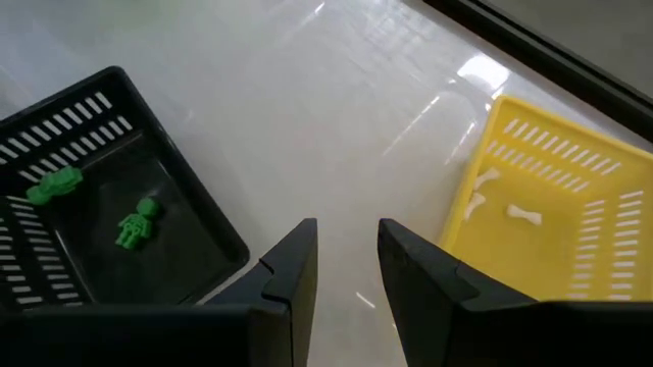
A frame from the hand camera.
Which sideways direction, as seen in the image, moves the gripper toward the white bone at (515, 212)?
right
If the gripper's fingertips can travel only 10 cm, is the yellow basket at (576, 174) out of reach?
yes
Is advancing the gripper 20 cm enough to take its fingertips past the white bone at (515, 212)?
yes
